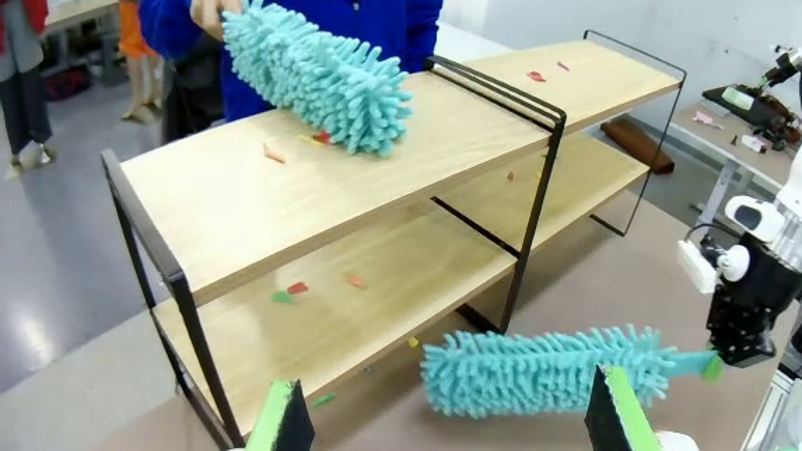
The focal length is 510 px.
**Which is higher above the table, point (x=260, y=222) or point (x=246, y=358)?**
point (x=260, y=222)

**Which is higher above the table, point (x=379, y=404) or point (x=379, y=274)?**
point (x=379, y=274)

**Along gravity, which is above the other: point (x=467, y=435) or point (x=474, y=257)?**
point (x=474, y=257)

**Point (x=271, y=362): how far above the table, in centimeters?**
15.8

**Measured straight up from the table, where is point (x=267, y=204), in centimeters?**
34.0

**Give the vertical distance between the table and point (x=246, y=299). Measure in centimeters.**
15.8

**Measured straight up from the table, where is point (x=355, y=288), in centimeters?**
15.9

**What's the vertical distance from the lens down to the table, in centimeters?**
56.5

